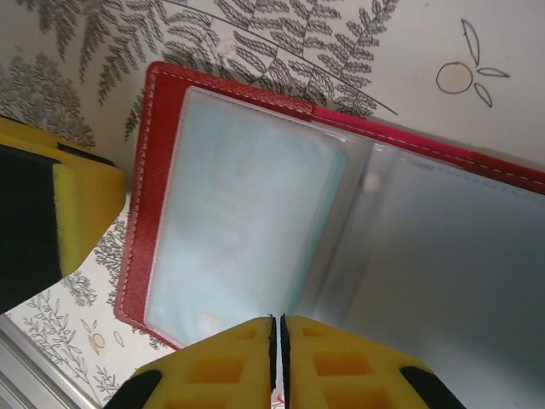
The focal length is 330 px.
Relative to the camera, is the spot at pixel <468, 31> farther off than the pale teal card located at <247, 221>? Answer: No
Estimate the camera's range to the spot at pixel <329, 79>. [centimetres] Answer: Around 9.7 centimetres
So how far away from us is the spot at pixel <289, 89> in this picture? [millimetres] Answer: Around 102 millimetres
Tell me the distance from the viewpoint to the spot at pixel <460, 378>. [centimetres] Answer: Around 9.5 centimetres
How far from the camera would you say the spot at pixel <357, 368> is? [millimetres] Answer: Around 70 millimetres
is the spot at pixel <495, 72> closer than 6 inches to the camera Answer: Yes
